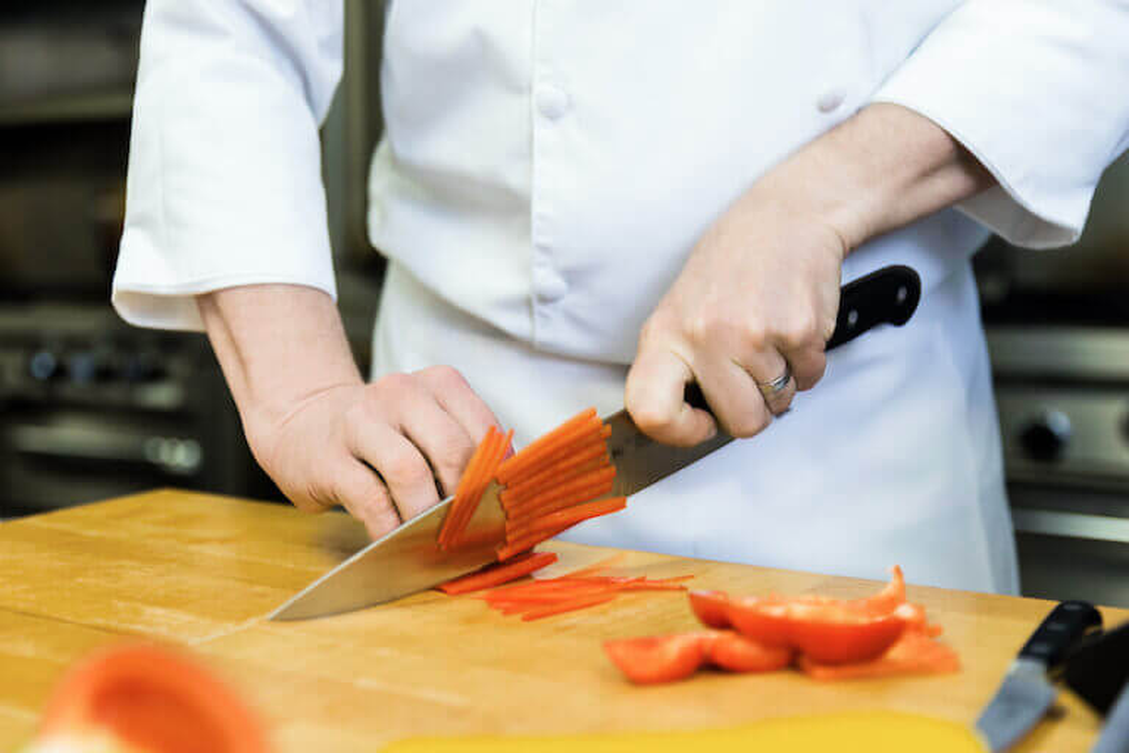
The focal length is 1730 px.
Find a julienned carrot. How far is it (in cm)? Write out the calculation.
Location: (499, 574)
Edge pixels: (440, 590), (556, 556)
Size in pixels = sqrt((556 - 440)^2 + (590 - 556)^2) = 121 px
Real size: about 6.1 cm
Depth = focal length * real size / size in pixels = 1730 * 6.1 / 121 = 87.2 cm
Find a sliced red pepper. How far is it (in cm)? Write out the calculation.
Location: (691, 655)
Edge pixels: (609, 656), (791, 653)
Size in pixels = sqrt((791 - 609)^2 + (656 - 653)^2) = 182 px
Real size: about 7.7 cm
Depth = focal length * real size / size in pixels = 1730 * 7.7 / 182 = 73.2 cm
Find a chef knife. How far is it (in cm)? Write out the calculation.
Location: (631, 464)
Edge pixels: (274, 618), (918, 291)
Size in pixels = sqrt((918 - 274)^2 + (618 - 291)^2) = 722 px
Real size: about 35.8 cm
Depth = focal length * real size / size in pixels = 1730 * 35.8 / 722 = 85.8 cm
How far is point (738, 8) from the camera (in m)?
0.929
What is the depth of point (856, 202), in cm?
88.4
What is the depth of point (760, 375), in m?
0.864
